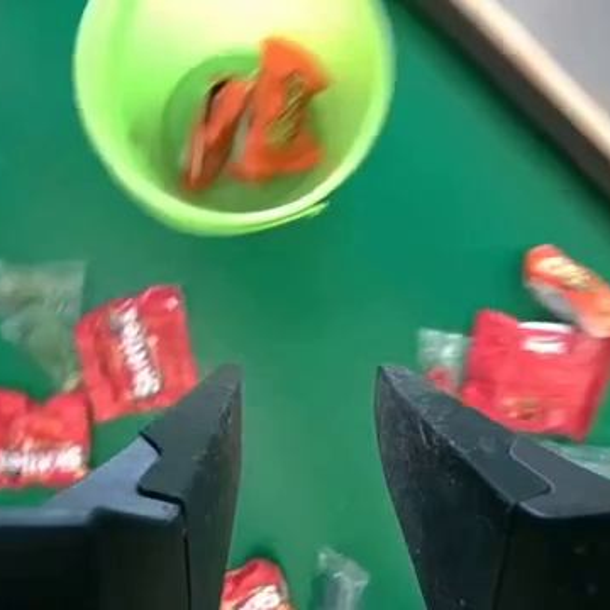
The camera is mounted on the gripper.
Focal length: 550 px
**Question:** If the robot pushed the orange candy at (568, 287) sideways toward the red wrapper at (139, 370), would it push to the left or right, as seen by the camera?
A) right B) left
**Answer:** B

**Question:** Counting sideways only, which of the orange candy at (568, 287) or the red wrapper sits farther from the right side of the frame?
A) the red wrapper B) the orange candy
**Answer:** A

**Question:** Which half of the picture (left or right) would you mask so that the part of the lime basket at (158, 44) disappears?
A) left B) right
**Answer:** A

